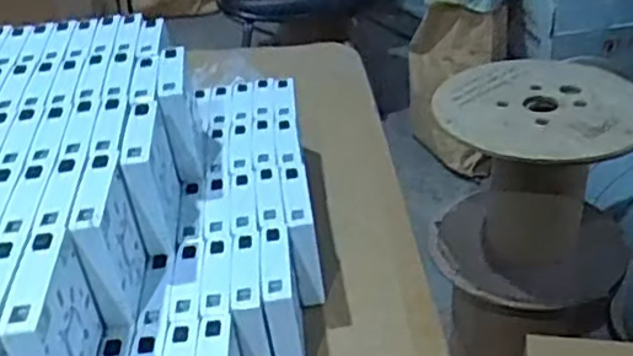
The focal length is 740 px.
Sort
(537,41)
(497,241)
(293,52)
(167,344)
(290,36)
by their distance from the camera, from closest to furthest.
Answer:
(167,344), (293,52), (497,241), (537,41), (290,36)

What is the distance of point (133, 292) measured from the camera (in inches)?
20.09

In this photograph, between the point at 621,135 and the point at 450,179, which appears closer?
the point at 621,135

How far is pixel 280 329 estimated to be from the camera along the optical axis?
0.524 meters

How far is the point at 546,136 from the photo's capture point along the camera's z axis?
112.1cm

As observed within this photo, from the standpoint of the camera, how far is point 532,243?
1374mm

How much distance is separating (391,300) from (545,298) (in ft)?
2.292

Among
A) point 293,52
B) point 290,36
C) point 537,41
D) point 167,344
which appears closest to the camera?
point 167,344

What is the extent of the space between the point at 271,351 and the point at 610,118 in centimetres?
80.2

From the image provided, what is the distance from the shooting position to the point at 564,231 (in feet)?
4.489

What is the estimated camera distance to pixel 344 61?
1046 millimetres

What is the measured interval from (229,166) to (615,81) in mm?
833

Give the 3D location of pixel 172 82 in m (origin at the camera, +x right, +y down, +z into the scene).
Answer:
(-0.116, -0.076, 0.600)

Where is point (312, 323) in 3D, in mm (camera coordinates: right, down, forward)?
(-3, 118, 601)

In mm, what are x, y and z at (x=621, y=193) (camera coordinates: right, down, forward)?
(599, 30, 1455)

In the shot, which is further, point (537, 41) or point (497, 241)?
point (537, 41)

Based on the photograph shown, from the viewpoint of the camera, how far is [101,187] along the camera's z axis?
48.6 centimetres

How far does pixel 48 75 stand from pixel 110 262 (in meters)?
0.225

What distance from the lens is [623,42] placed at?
6.378 ft

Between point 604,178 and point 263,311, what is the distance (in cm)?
114.4

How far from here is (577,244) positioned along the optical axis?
135.5 cm

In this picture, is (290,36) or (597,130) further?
(290,36)

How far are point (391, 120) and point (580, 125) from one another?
3.776 feet
